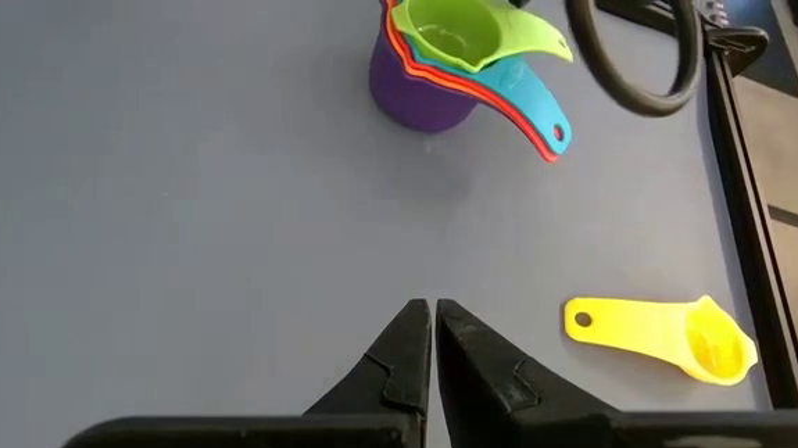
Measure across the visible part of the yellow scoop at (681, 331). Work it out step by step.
Actual size ≈ 12.5 cm
Edges: (581, 298), (755, 355)
Size in pixels = sqrt((755 - 581)^2 + (355 - 298)^2) = 183 px
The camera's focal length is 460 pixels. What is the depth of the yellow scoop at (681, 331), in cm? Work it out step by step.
Depth = focal length * actual size / size in pixels = 460 * 12.5 / 183 = 31.4 cm
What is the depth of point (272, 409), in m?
0.220
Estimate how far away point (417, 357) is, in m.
0.076
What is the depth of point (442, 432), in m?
0.241
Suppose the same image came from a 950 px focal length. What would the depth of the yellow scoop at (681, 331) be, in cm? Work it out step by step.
Depth = focal length * actual size / size in pixels = 950 * 12.5 / 183 = 64.9 cm
